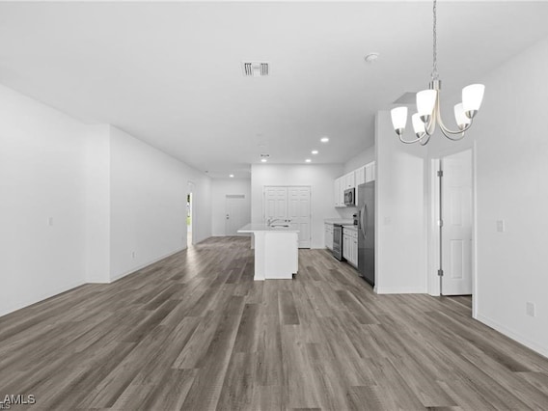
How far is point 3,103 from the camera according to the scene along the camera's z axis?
11.6ft

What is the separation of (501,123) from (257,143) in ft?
14.6

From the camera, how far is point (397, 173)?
14.6 ft

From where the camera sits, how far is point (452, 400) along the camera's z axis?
1918 millimetres

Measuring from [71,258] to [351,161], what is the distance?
716 centimetres

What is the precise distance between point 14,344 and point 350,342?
331 cm

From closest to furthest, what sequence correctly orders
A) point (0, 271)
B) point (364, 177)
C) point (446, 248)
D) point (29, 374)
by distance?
point (29, 374) < point (0, 271) < point (446, 248) < point (364, 177)

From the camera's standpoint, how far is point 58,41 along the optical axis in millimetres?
2560

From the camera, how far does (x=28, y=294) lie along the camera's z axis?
12.7 ft

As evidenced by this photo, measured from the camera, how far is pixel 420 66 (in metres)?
2.97

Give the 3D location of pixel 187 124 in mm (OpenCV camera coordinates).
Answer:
(-1562, -1459, 5087)

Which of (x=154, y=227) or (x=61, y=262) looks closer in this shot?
(x=61, y=262)

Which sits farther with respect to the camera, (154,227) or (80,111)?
(154,227)

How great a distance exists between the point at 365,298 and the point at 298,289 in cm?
108

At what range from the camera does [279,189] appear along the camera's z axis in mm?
9413

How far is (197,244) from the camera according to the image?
10.4m

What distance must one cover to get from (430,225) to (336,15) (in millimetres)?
3396

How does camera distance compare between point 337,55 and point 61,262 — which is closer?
point 337,55

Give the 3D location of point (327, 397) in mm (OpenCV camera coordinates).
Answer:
(376, 1350, 1962)

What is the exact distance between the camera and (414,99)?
4.18 meters

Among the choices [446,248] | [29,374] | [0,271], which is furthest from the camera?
[446,248]

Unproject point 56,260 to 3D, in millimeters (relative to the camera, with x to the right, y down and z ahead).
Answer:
(-3372, 860, 4380)

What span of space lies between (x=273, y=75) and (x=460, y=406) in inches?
132
